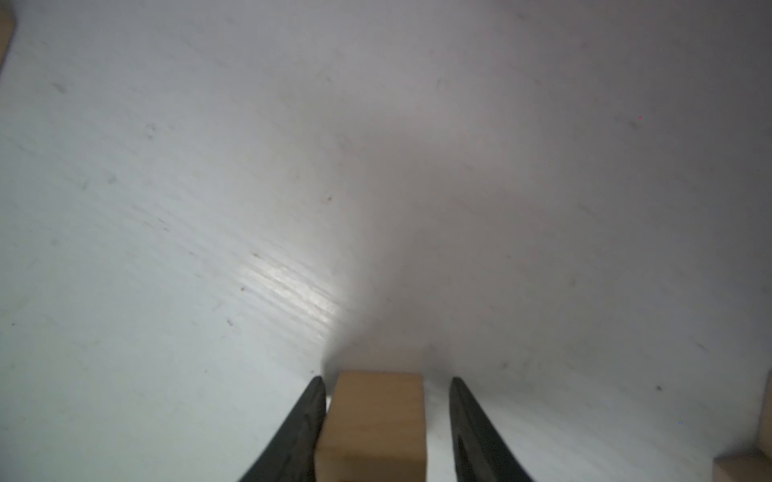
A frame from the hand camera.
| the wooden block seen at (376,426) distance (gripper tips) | 0.7 inches |
